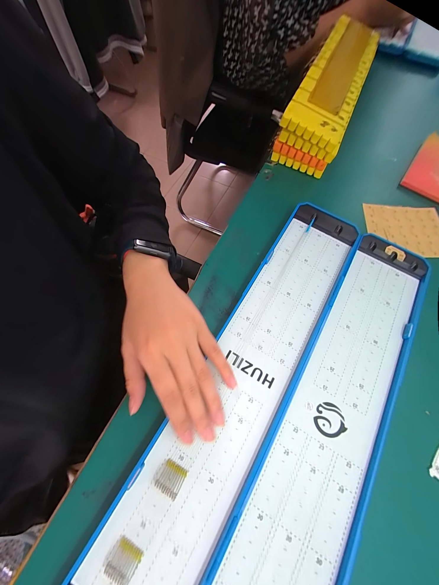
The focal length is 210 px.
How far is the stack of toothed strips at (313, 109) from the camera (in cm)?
34.2
